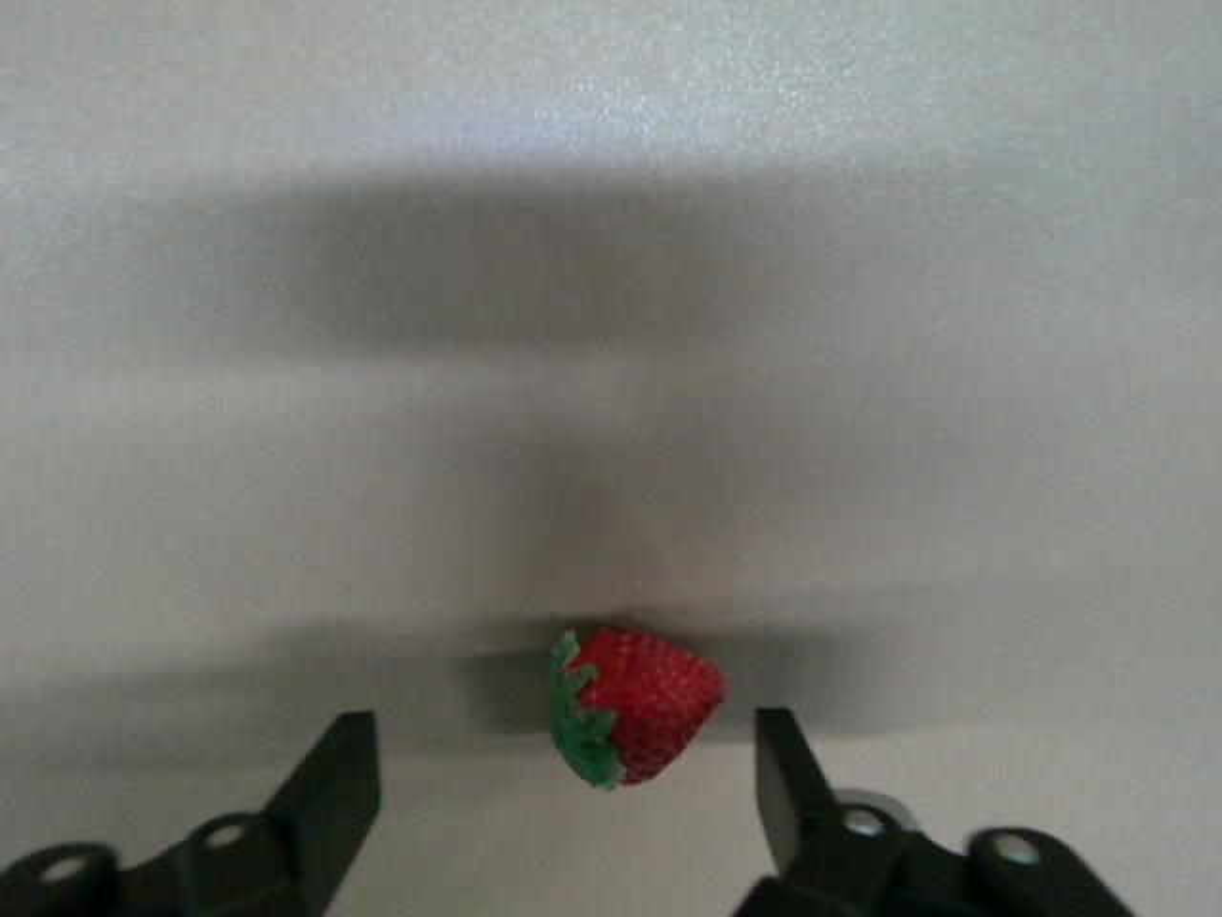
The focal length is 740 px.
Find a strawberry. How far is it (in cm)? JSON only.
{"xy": [631, 698], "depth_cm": 14.2}
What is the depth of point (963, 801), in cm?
16.5
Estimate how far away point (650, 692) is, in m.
0.143
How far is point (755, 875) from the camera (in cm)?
17.8
